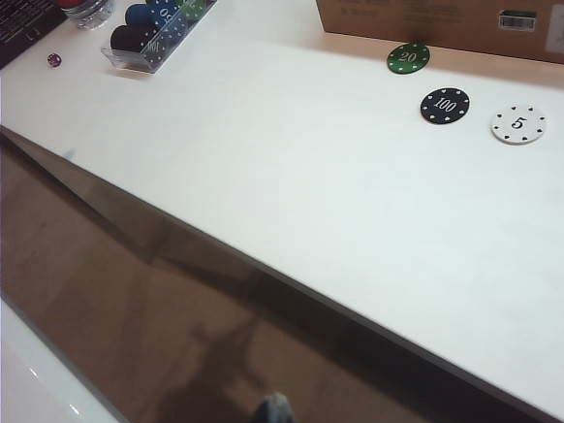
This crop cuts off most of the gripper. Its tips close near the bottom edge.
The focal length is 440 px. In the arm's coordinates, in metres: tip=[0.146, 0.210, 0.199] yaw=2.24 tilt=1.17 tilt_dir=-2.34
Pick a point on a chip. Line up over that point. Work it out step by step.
Chip: pixel (407, 57)
Going straight down, the gripper lands: below the image
Offset right in the image ≈ 0.041 m
Offset up in the image ≈ 0.340 m
Image right, in the arm's axes = (cos(yaw), sin(yaw)) = (cos(2.24), sin(2.24)) = (-0.620, 0.784)
Image up, in the arm's axes = (-sin(yaw), cos(yaw)) = (-0.784, -0.620)
Move = offset right × image right + offset up × image up = 0.041 × (-0.620, 0.784) + 0.340 × (-0.784, -0.620) = (-0.292, -0.179) m
Target = tip + move = (0.146, 0.210) + (-0.292, -0.179) = (-0.146, 0.031) m
Length of the move = √((-0.292)² + (-0.179)²) = 0.342 m
Lined up before moving (within 0.02 m)? 0.342 ≥ 0.02, so no
